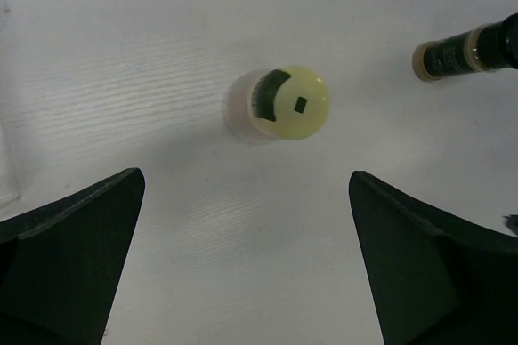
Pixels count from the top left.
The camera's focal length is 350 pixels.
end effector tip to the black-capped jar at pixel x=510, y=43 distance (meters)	0.227
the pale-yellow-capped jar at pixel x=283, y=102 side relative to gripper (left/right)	right
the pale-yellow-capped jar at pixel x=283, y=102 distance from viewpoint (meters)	0.206
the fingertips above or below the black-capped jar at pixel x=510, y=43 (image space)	below
